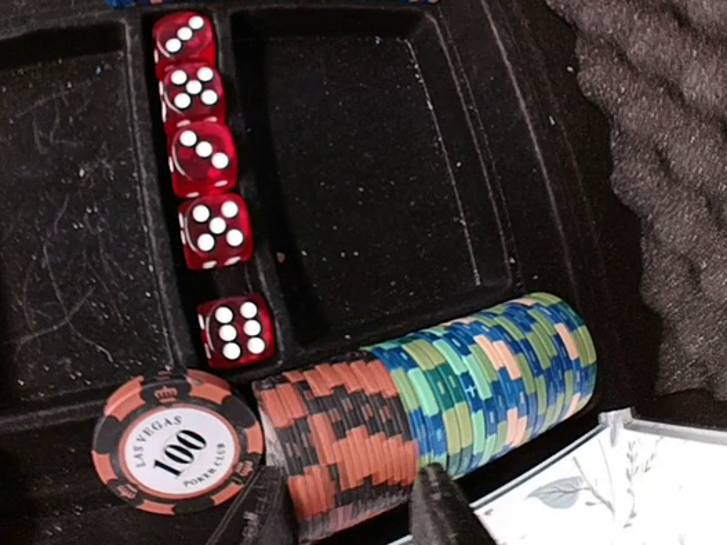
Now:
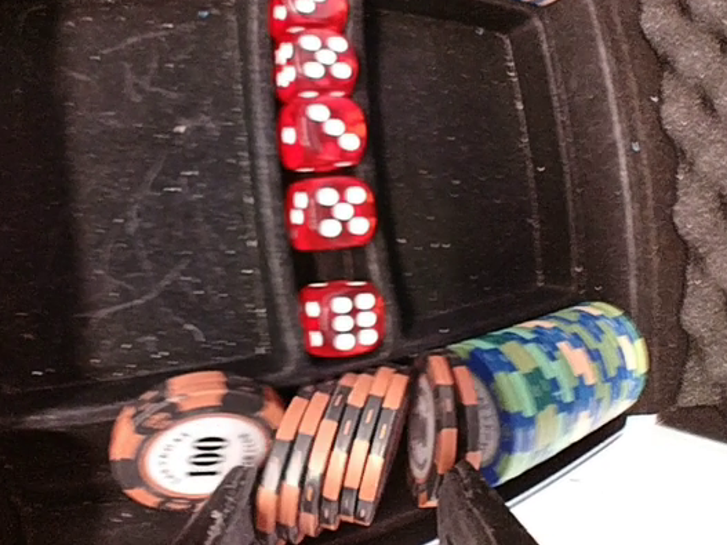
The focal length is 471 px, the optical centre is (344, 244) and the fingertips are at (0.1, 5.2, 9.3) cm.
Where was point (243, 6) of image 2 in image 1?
[126, 57]
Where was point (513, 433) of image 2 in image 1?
[415, 435]
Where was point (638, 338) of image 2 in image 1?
[582, 324]
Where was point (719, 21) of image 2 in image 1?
out of view
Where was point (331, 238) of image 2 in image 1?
[207, 251]
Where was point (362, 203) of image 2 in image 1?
[234, 216]
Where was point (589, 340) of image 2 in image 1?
[516, 330]
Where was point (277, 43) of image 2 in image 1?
[158, 84]
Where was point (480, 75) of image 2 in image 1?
[380, 82]
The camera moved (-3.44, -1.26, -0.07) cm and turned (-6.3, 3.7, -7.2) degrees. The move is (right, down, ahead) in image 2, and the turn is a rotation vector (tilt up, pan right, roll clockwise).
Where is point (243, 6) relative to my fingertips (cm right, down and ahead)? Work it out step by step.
Match in image 1: (126, 57)
Lens distortion: too large to triangulate
Depth by eye ~ 10.2 cm
Right of the camera ~ -2.4 cm
Down from the camera ~ -5.8 cm
Offset = (right, down, depth) - fingertips = (-2.4, -5.8, 10.2) - (0.1, 5.2, 9.3) = (-2.5, -11.0, 0.9) cm
Between the fingers? no
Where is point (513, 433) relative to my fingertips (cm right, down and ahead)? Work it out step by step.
Match in image 1: (415, 435)
Lens distortion: too large to triangulate
Depth by eye ~ 9.7 cm
Right of the camera ~ 3.8 cm
Down from the camera ~ 4.3 cm
Offset = (right, down, depth) - fingertips = (3.8, 4.3, 9.7) - (0.1, 5.2, 9.3) = (3.7, -0.9, 0.4) cm
Between the fingers? maybe
